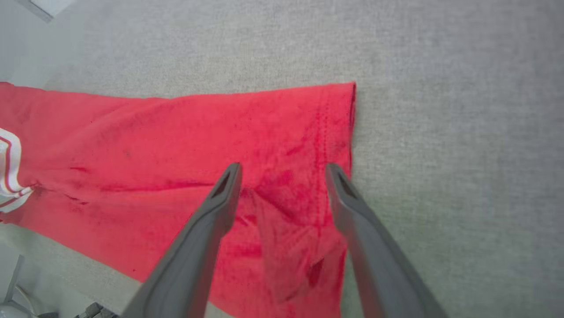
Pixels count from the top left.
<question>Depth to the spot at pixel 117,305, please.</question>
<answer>About 0.177m</answer>
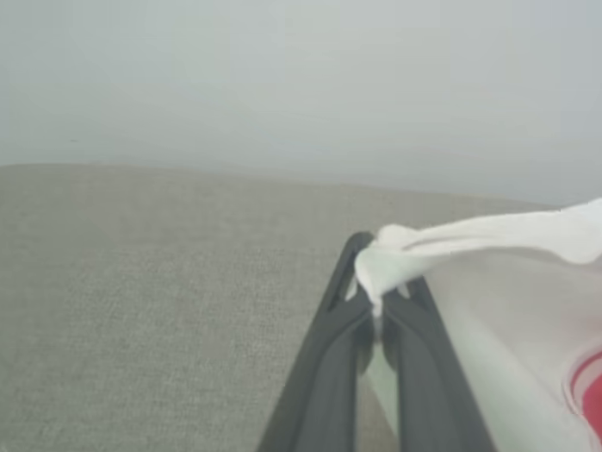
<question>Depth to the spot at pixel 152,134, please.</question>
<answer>About 0.601m</answer>
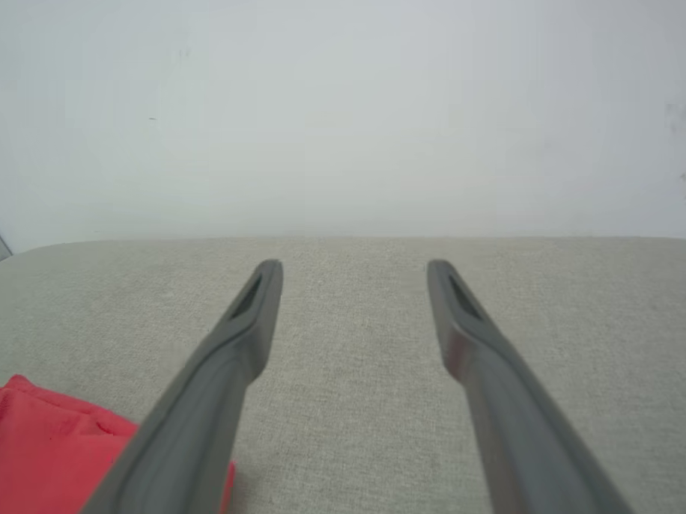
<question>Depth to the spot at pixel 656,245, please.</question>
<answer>About 0.398m</answer>
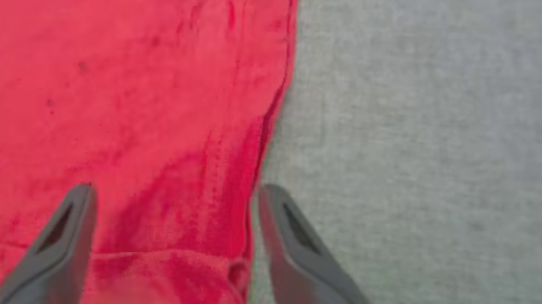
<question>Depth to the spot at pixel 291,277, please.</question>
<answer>About 0.084m</answer>
